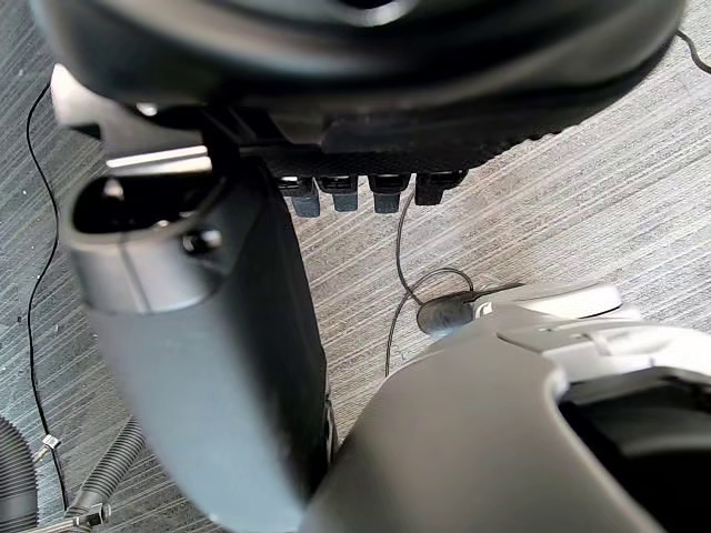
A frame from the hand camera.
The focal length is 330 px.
Q: Distance of the grey carpeted floor @ [622, 189] from camera < 100cm? (Y/N)
A: Y
Q: please estimate depth for point [444, 404]
Measure in cm. A rough figure will do.
A: 7
Q: is point [639, 108] further away than 30cm from cam
(Y/N)
A: Y
Q: the depth at point [430, 305] in cm? A rough figure will do.
A: 61
Q: Guess how far point [472, 146] is from the lens. Measure in cm. A rough figure will do.
A: 7
Q: How far away does point [380, 123] sit from the point where this was shot in cm? A rough figure will do.
A: 5
